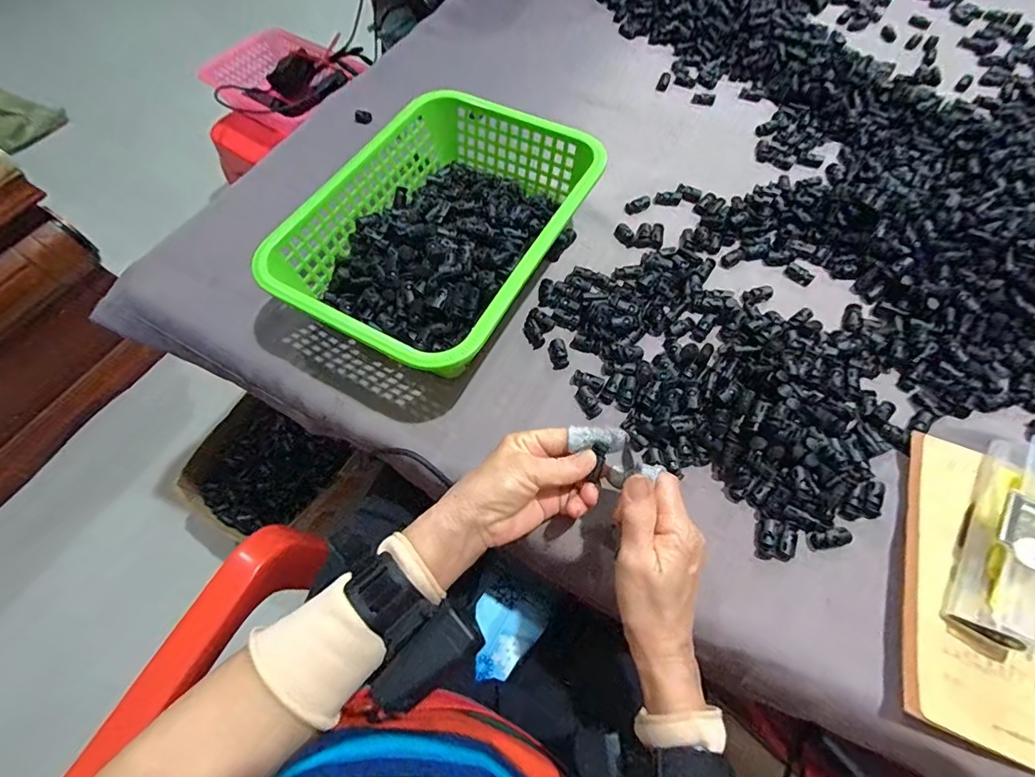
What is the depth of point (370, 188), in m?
0.43
